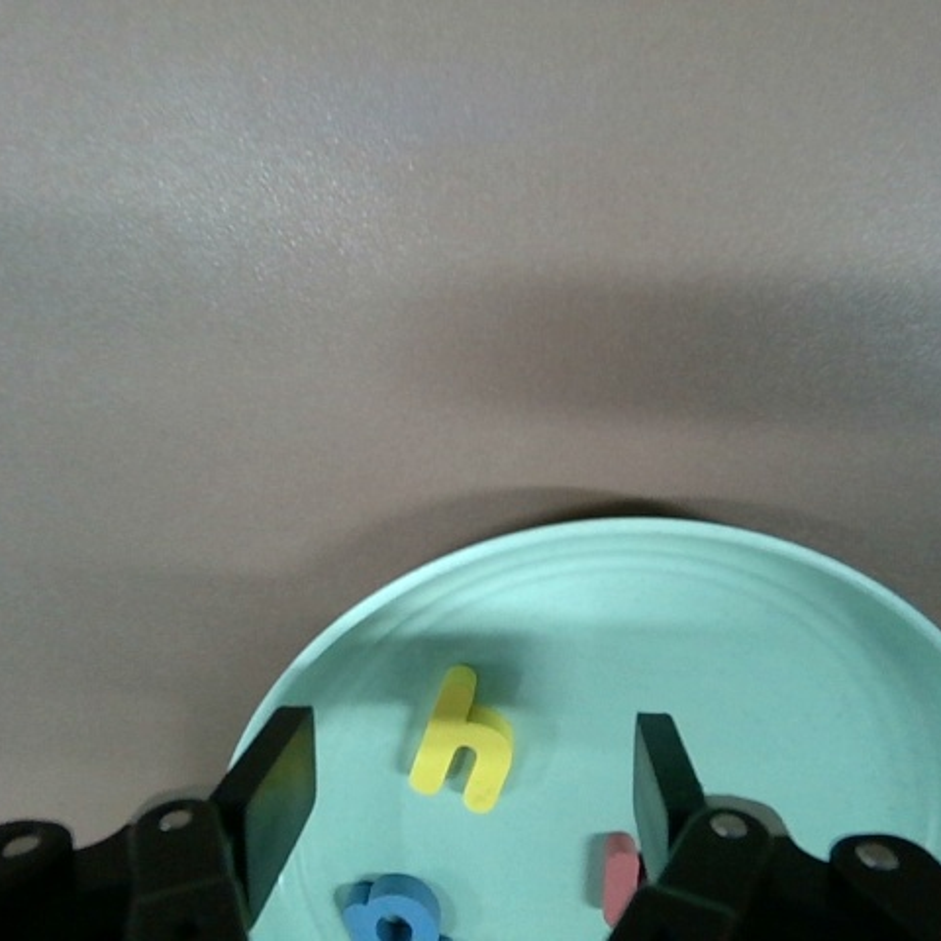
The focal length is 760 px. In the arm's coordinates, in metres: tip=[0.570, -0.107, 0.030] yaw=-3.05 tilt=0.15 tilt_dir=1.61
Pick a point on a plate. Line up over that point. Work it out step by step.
Plate: pixel (822, 704)
Spot straight below the gripper: (481, 699)
Error right in the image ~ 0.086 m
Error up in the image ~ -0.004 m
Image right, in the arm's axes = (cos(yaw), sin(yaw)) = (cos(-3.05), sin(-3.05)) = (-0.996, -0.091)
Image up, in the arm's axes = (-sin(yaw), cos(yaw)) = (0.091, -0.996)
Move = error right * image right + error up * image up = 0.086 * (-0.996, -0.091) + (-0.004) * (0.091, -0.996) = (-0.086, -0.004) m
New position = tip + move = (0.570, -0.107) + (-0.086, -0.004) = (0.484, -0.111) m
Distance to move = sqrt((-0.086)**2 + (-0.004)**2) = 0.086 m
Lined up to begin with (within 0.02 m)? 0.086 >= 0.02, so no
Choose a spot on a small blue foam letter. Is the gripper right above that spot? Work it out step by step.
Small blue foam letter: pixel (395, 906)
Spot straight below the gripper: (481, 699)
Error right in the image ~ -0.026 m
Error up in the image ~ -0.061 m
Image right, in the arm's axes = (cos(yaw), sin(yaw)) = (cos(-3.05), sin(-3.05)) = (-0.996, -0.091)
Image up, in the arm's axes = (-sin(yaw), cos(yaw)) = (0.091, -0.996)
Move = error right * image right + error up * image up = -0.026 * (-0.996, -0.091) + (-0.061) * (0.091, -0.996) = (0.020, 0.063) m
New position = tip + move = (0.570, -0.107) + (0.020, 0.063) = (0.590, -0.044) m
Distance to move = sqrt(0.020**2 + 0.063**2) = 0.066 m
Lined up (within 0.02 m)? 0.066 >= 0.02, so no
